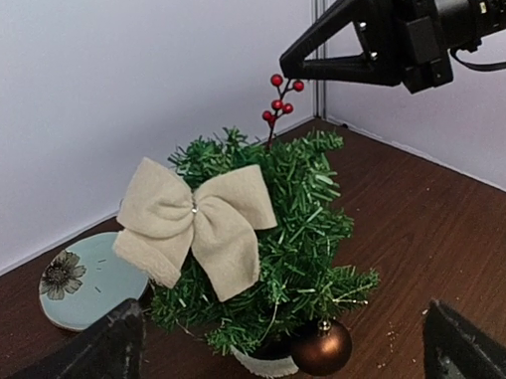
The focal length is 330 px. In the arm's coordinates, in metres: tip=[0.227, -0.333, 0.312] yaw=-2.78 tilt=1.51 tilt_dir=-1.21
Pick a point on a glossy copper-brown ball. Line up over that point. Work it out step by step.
Glossy copper-brown ball: at (322, 349)
Going straight down, the gripper lands: below the image
Error right in the image ≈ 0.024 m
Error up in the image ≈ 0.064 m
Image right, in the arm's axes = (cos(yaw), sin(yaw)) = (cos(-2.78), sin(-2.78)) = (-0.935, -0.354)
Image up, in the arm's axes = (-sin(yaw), cos(yaw)) = (0.354, -0.935)
Move = error right × image right + error up × image up = 0.024 × (-0.935, -0.354) + 0.064 × (0.354, -0.935) = (0.000, -0.068) m
Target = tip + move = (0.227, -0.333) + (0.000, -0.068) = (0.227, -0.401) m
Length of the move = √(0.000² + (-0.068)²) = 0.068 m
Lined up to begin with (within 0.02 m)? 0.068 ≥ 0.02, so no
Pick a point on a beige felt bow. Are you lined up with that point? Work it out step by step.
Beige felt bow: at (167, 219)
Going straight down, the gripper lands: below the image
Error right in the image ≈ -0.069 m
Error up in the image ≈ 0.087 m
Image right, in the arm's axes = (cos(yaw), sin(yaw)) = (cos(-2.78), sin(-2.78)) = (-0.935, -0.354)
Image up, in the arm's axes = (-sin(yaw), cos(yaw)) = (0.354, -0.935)
Move = error right × image right + error up × image up = -0.069 × (-0.935, -0.354) + 0.087 × (0.354, -0.935) = (0.095, -0.057) m
Target = tip + move = (0.227, -0.333) + (0.095, -0.057) = (0.322, -0.390) m
Length of the move = √(0.095² + (-0.057)²) = 0.111 m
Lined up (within 0.02 m)? 0.111 ≥ 0.02, so no
